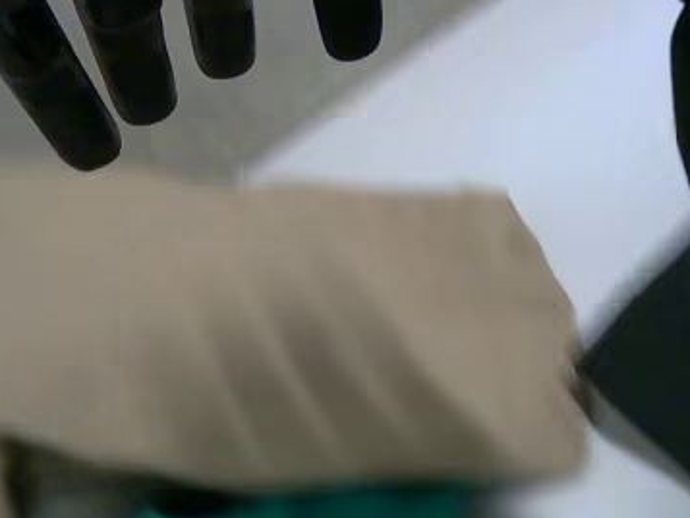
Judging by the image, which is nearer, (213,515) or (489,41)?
(213,515)

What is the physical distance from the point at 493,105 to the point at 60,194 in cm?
30.6

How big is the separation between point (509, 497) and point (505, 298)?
0.281 ft

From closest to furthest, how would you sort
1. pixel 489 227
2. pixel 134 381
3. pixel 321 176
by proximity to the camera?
pixel 134 381 → pixel 489 227 → pixel 321 176

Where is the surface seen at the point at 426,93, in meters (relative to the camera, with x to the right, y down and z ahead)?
(0.060, -0.121, 0.576)

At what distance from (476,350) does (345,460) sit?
0.07 m

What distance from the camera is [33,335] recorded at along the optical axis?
239 mm

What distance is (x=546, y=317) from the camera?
0.31 metres

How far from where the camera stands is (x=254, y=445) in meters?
0.24

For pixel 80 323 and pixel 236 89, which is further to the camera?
pixel 236 89

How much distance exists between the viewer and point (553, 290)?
320 millimetres

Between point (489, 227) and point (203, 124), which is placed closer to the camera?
point (489, 227)

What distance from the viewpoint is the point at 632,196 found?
371mm

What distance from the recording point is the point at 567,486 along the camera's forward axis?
0.25 metres

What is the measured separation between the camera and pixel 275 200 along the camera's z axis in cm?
33.8

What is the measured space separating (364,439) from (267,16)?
0.42 meters

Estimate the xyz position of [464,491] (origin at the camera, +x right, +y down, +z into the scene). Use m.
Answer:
(0.043, 0.083, 0.263)

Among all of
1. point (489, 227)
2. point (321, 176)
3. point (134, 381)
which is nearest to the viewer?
point (134, 381)

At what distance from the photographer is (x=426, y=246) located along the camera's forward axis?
32.9 cm

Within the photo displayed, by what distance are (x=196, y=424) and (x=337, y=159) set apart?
1.145 ft

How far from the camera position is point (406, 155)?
51.4 cm

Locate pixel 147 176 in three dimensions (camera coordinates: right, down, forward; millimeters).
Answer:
(-82, -34, 325)

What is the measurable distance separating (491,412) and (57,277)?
15.7cm
